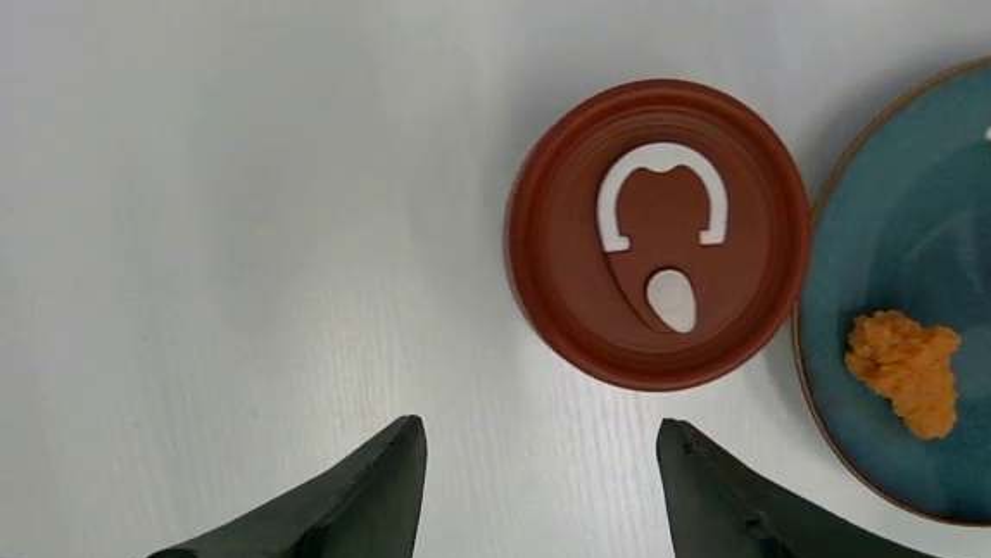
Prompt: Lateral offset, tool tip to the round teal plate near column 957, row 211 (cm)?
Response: 18.8 right

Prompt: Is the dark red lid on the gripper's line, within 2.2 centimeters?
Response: No

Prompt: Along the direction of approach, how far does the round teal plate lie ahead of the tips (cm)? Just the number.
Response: 17.1

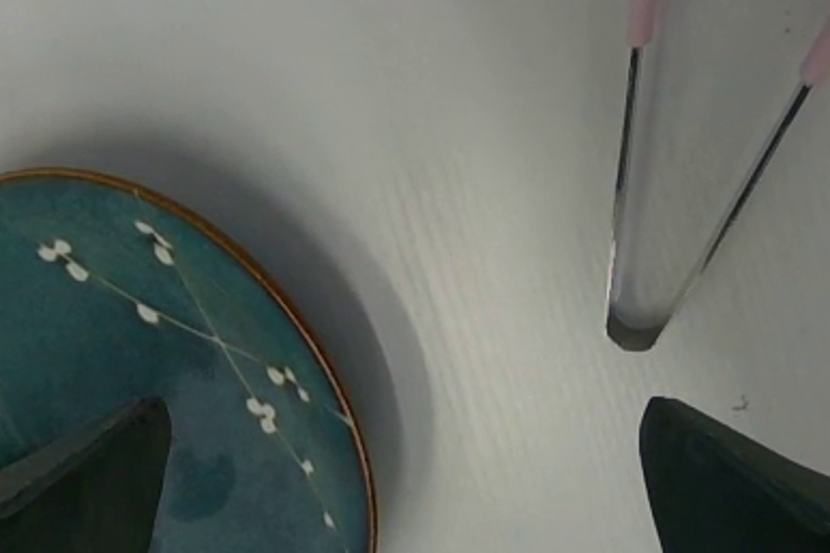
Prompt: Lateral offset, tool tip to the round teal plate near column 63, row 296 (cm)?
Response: 12.8 left

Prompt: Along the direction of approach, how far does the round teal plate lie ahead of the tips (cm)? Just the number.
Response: 12.3

